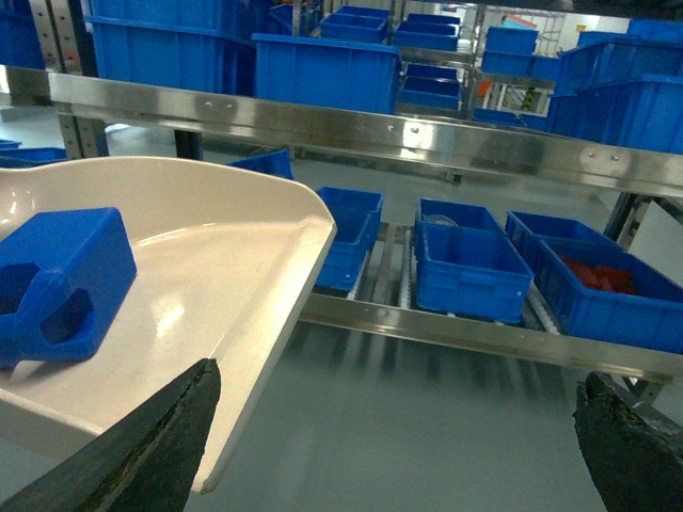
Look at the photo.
* **the tray offset from gripper (L/R):** 9.7 cm left
* **the tray distance from viewpoint:** 30.6 cm
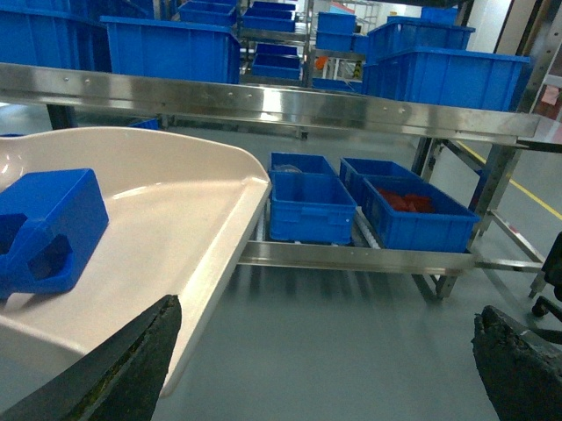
* **the tray near (x=184, y=197) offset from gripper (L/R):** 10.3 cm left
* **the tray near (x=184, y=197) distance from viewpoint:** 31.1 cm
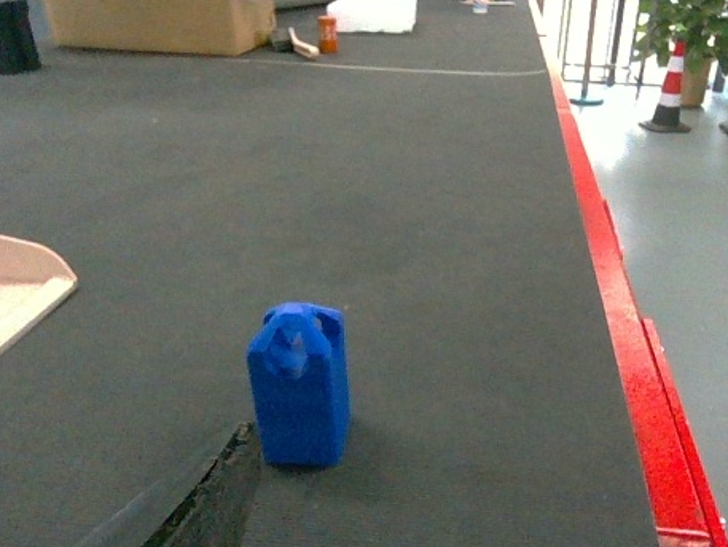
* **the red edge strip near (x=633, y=335) offset from gripper (L/R):** 13.0 cm right
* **the red edge strip near (x=633, y=335) distance from viewpoint:** 52.2 cm
